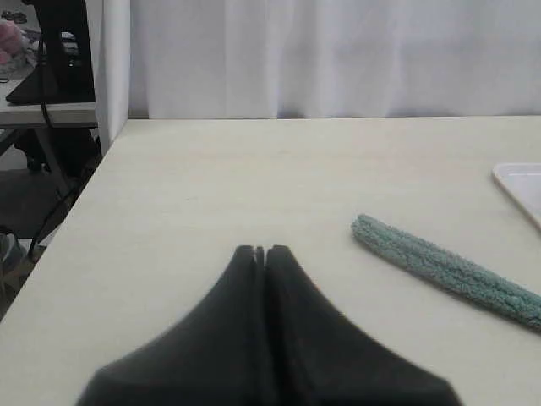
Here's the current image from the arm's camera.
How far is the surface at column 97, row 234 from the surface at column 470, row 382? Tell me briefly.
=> ~0.361 meters
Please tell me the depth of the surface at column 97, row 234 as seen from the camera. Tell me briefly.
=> Somewhere near 0.437 meters.
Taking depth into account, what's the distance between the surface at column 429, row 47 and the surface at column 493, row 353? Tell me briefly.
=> Straight line: 0.456 meters.
